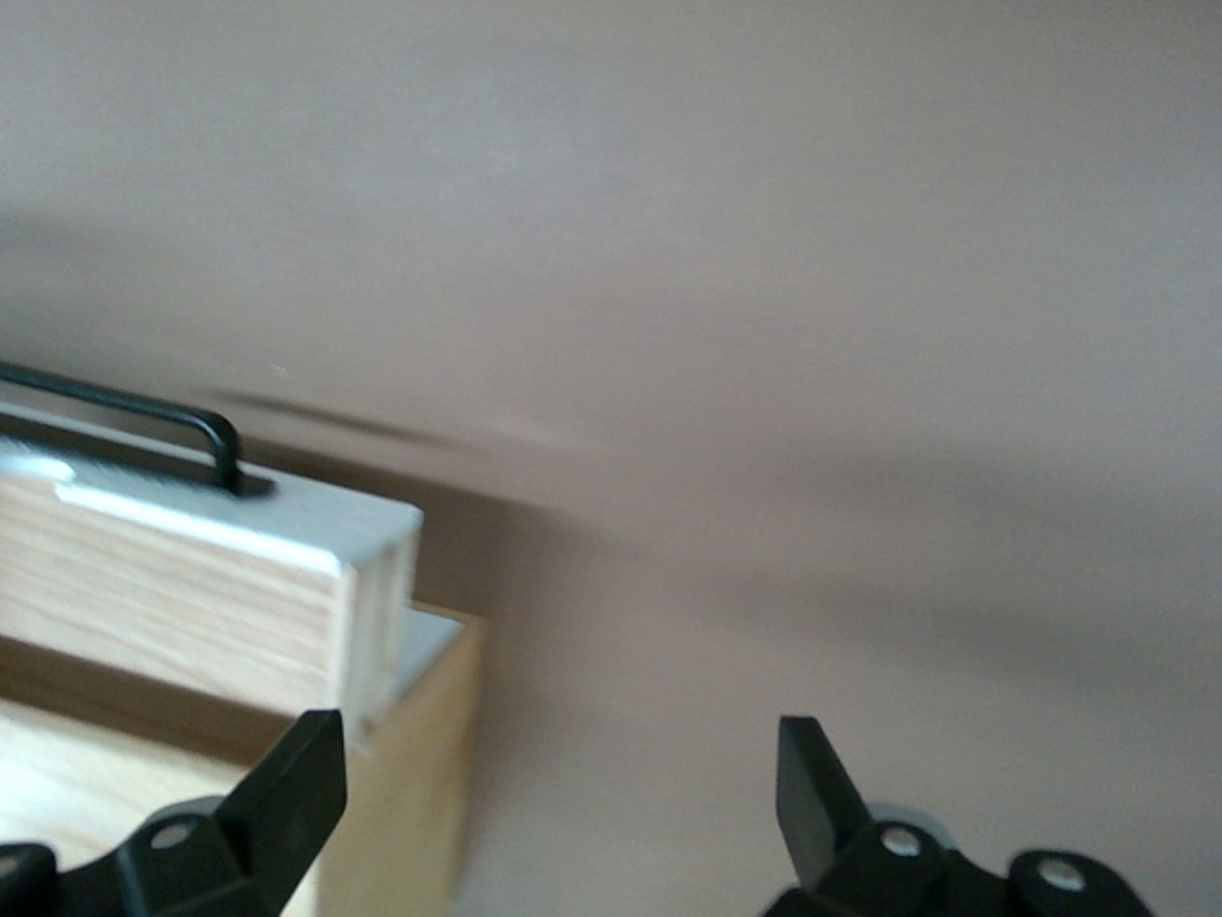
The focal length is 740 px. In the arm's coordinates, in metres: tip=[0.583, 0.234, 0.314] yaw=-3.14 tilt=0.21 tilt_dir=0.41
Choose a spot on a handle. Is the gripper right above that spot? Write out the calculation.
Handle: at (222, 438)
Where the gripper would land: (689, 461)
Offset right in the picture: about -0.208 m
Offset up in the picture: about 0.034 m
Picture right, in the arm's axes = (cos(yaw), sin(yaw)) = (cos(-3.14), sin(-3.14)) = (-1.000, -0.002)
Picture up, in the arm's axes = (-sin(yaw), cos(yaw)) = (0.002, -1.000)
Move = offset right * picture right + offset up * picture up = -0.208 * (-1.000, -0.002) + 0.034 * (0.002, -1.000) = (0.208, -0.034) m
New position = tip + move = (0.583, 0.234) + (0.208, -0.034) = (0.791, 0.200) m
Length of the move = sqrt(0.208^2 + (-0.034)^2) = 0.211 m
Lined up (within 0.02 m)? 0.211 >= 0.02, so no
